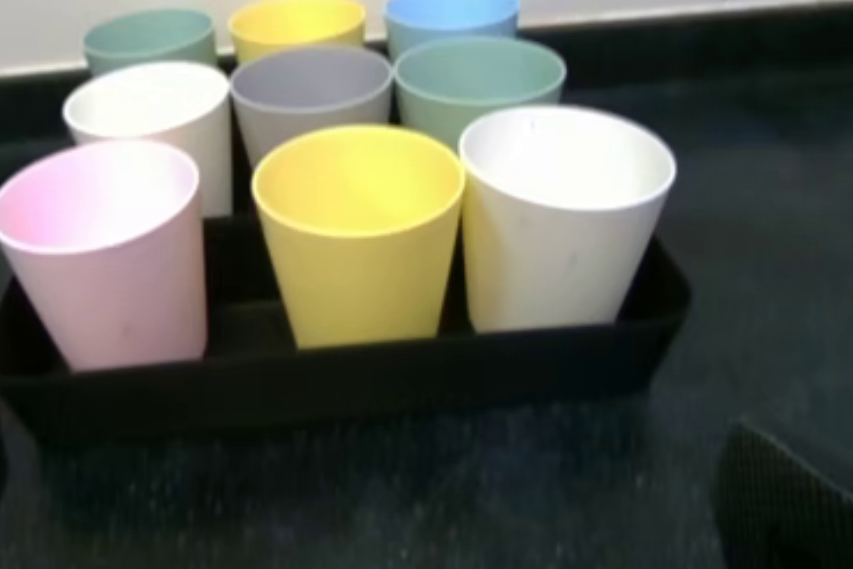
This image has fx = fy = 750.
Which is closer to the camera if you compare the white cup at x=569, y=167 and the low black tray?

the low black tray

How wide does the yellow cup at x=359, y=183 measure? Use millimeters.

72mm

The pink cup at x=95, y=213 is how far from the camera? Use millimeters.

327mm

